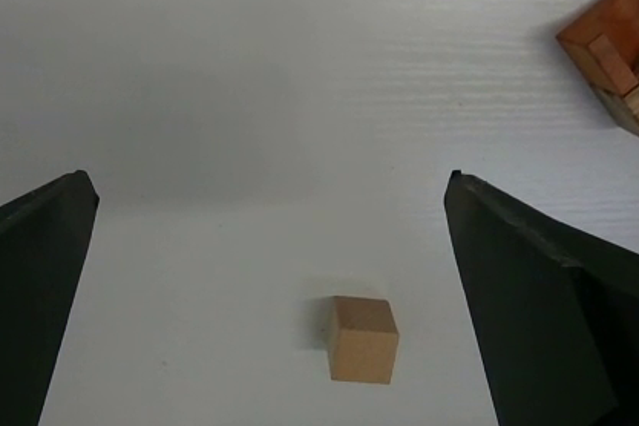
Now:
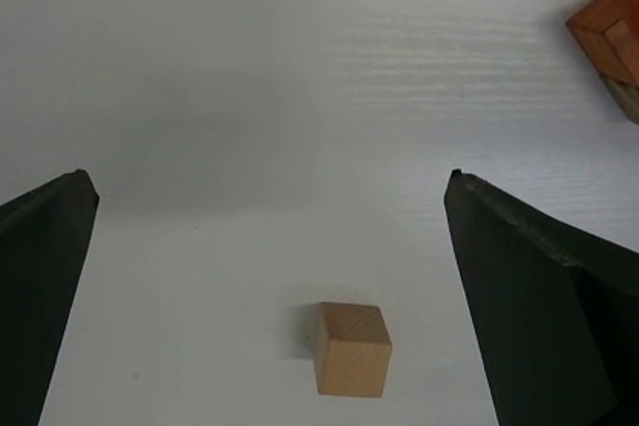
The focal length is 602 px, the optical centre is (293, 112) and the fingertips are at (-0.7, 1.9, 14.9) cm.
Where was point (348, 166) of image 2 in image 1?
[357, 168]
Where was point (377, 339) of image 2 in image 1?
[385, 329]
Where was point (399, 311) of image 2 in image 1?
[406, 304]
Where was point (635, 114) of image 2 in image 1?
[621, 120]
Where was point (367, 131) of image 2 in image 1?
[373, 136]
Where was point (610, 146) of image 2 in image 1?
[599, 150]
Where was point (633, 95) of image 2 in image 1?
[618, 102]
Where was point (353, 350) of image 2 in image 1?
[363, 339]
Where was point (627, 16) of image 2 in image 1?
[608, 30]
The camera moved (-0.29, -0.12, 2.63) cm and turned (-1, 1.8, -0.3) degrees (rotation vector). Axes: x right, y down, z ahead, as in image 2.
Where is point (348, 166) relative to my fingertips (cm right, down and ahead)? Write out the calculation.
In image 1: (357, 168)
Lens distortion: small, but the shift is too small to rely on once the turn is undone
Depth by eye ≈ 26.6 cm
Right of the camera = (x − centre x) × depth ÷ focal length = (348 − 293) × 26.6 ÷ 602 = 2.4 cm
Down from the camera = (y − centre y) × depth ÷ focal length = (166 − 112) × 26.6 ÷ 602 = 2.4 cm
Offset = (right, down, depth) − fingertips = (2.4, 2.4, 26.6) − (-0.7, 1.9, 14.9) = (3.1, 0.5, 11.7) cm
Between the fingers? no
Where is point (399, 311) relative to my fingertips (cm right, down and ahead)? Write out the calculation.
In image 1: (406, 304)
Lens distortion: small
Without the rotation = (406, 304) rotated by (1, -1.8, 0.3) degrees = (385, 292)
Shift in y = 292 − 311 = -19 px
Pixels from centre = 292 − 112 = 180 px
Depth = (focal length × move down − pixels from centre × move ahead) ÷ shift = (602 × (-0.12) − 180 × 2.63) ÷ (-19) = (-72.24 − 473.4) ÷ (-19) = -545.64 ÷ (-19) = 28.7 cm
Right of the camera = (x − centre x) × depth ÷ focal length = (399 − 293) × 28.7 ÷ 602 = 5.1 cm
Down from the camera = (y − centre y) × depth ÷ focal length = (311 − 112) × 28.7 ÷ 602 = 9.5 cm
Offset = (right, down, depth) − fingertips = (5.1, 9.5, 28.7) − (-0.7, 1.9, 14.9) = (5.8, 7.6, 13.8) cm
Between the fingers? no
